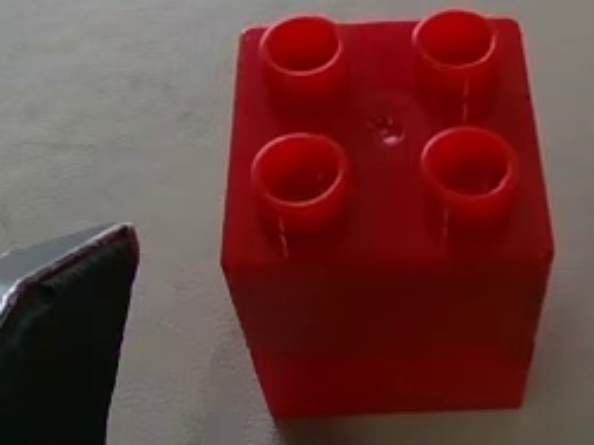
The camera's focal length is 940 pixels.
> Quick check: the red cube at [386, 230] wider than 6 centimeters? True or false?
False.
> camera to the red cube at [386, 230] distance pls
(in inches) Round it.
The depth is 4 inches.
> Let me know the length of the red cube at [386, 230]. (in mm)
It measures roughly 47 millimeters.
